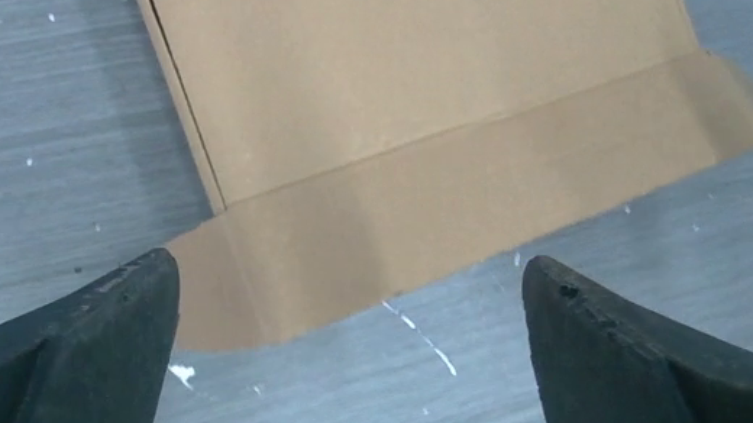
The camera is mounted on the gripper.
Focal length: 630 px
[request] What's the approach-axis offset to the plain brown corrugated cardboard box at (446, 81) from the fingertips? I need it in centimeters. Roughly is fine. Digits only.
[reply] 14
